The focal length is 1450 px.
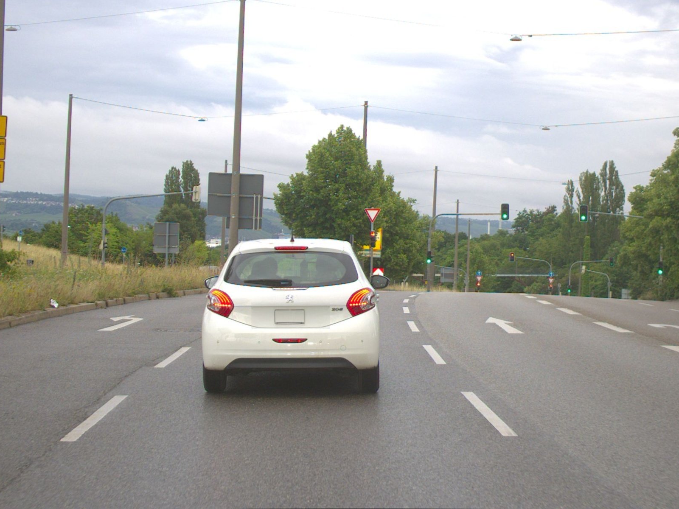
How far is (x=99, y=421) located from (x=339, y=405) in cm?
235

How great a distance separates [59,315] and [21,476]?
17.4 m

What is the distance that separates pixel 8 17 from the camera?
2946 cm

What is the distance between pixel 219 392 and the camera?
12905mm

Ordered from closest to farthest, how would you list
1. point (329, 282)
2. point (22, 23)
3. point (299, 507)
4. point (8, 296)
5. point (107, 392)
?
1. point (299, 507)
2. point (329, 282)
3. point (107, 392)
4. point (8, 296)
5. point (22, 23)

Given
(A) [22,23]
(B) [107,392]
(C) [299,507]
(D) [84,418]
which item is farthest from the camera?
(A) [22,23]

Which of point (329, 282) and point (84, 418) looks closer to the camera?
point (84, 418)

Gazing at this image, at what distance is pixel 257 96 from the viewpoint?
198 ft

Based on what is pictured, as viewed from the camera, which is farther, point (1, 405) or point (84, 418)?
point (1, 405)

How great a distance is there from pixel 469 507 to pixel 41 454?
3.33 m

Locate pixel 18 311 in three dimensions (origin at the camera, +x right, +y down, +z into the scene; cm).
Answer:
(-536, 94, 2432)

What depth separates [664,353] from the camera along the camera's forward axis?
19.0 metres

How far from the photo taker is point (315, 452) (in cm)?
1026

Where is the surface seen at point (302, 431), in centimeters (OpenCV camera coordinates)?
(-29, 137, 1133)

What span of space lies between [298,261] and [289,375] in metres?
0.99

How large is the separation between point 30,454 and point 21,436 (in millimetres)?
1028

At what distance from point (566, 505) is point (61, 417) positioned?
516cm

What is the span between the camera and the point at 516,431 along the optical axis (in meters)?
11.4

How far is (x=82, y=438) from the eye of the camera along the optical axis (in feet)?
35.7

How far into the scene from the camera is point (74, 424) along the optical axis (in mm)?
11561

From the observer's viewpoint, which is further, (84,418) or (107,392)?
(107,392)

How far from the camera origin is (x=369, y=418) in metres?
12.5

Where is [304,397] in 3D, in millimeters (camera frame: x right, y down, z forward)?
(-331, 1338, 13696)
